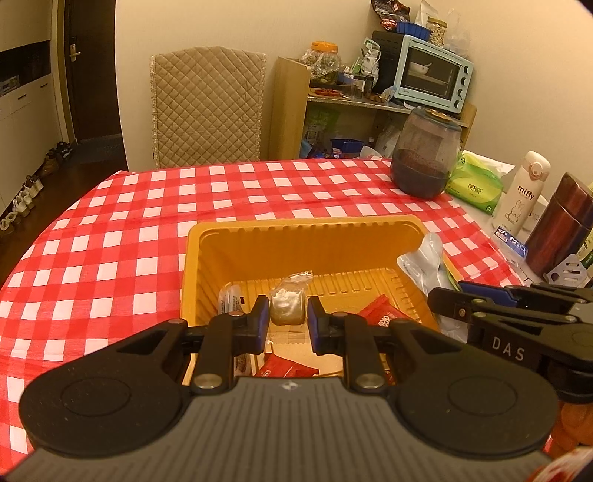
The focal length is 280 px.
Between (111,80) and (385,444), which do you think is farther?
(111,80)

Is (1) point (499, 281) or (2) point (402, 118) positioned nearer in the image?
(1) point (499, 281)

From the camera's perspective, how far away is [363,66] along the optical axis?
106.5 cm

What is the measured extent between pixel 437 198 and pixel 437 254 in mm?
385

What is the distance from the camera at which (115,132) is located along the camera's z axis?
7.727 feet

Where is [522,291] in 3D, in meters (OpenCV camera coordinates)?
(0.163, 0.040, 0.137)

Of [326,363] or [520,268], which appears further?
[520,268]

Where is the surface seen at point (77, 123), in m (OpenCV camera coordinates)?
(-2.279, -1.191, 2.143)

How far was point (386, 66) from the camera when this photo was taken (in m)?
0.995

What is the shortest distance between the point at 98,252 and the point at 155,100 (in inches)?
30.07

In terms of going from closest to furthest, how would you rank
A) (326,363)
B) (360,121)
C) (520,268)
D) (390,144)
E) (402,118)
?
(326,363) < (520,268) < (402,118) < (390,144) < (360,121)

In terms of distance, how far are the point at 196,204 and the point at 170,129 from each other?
2.262 feet

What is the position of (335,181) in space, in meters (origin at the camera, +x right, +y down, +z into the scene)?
(0.088, -0.099, 0.508)

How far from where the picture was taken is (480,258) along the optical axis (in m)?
0.377

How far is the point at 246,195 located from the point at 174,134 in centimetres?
69.4

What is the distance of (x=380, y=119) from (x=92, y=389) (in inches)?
58.43

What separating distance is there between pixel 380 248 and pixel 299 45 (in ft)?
3.681

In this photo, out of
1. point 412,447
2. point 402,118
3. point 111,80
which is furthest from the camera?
point 111,80

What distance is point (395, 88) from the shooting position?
985 mm

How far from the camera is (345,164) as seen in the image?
1.864ft

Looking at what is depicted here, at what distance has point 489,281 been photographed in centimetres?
34.1

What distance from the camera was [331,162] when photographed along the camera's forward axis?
56.7 centimetres

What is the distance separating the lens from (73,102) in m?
1.986
